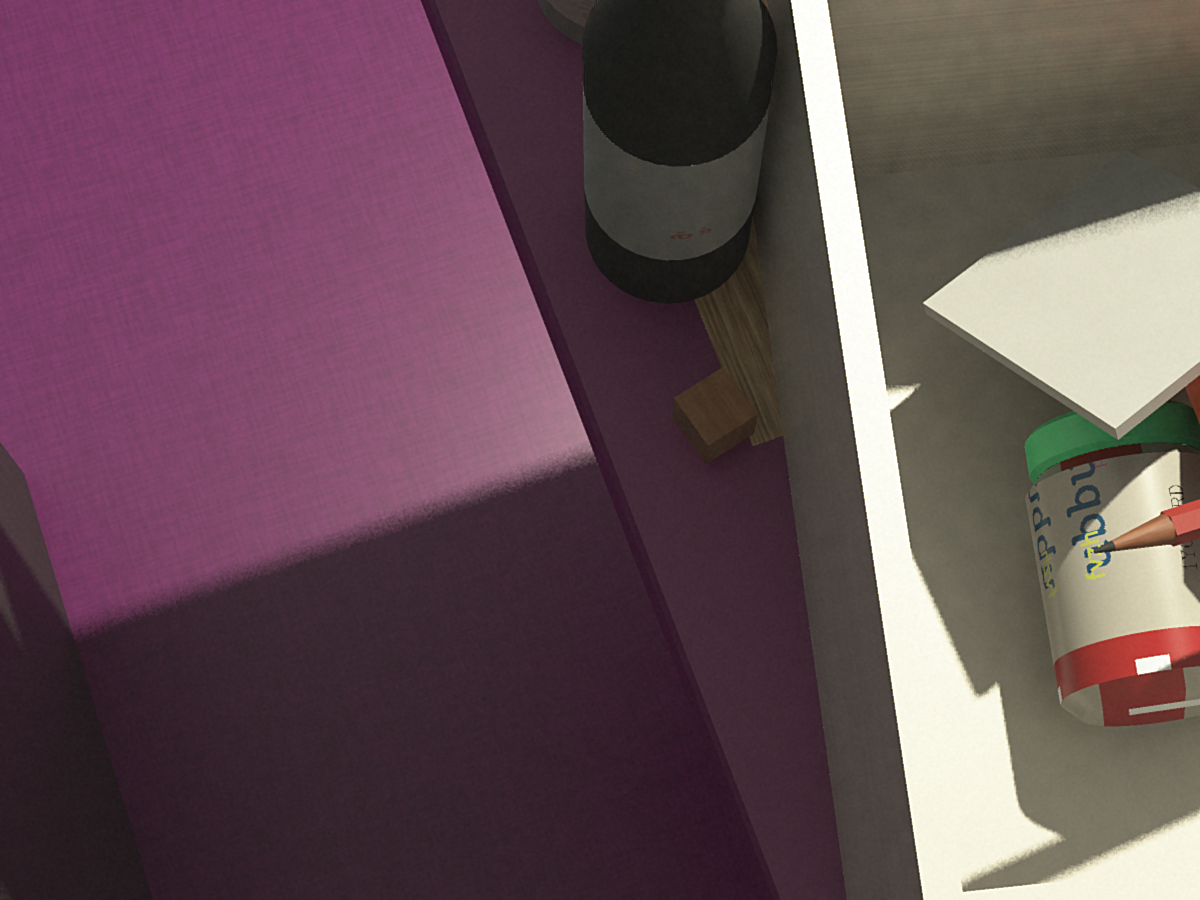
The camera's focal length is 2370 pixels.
Please tell me whether the spot at pixel (494, 235) or the tile located at (1093, 295) is farther from the camera.
In this photo, of the spot at pixel (494, 235) and the tile located at (1093, 295), the more distant one is the spot at pixel (494, 235).
Where along the depth axis is the jar located at (1124, 596), counting from the camera?
The estimated depth of the jar located at (1124, 596) from the camera is 750 mm.
What's the 3D distance the tile located at (1093, 295) to the cube located at (714, 415)?
The Euclidean distance from the tile located at (1093, 295) to the cube located at (714, 415) measures 135 mm.
Depth to the spot at pixel (1144, 646), please.
The camera depth at the spot at pixel (1144, 646) is 744 mm.
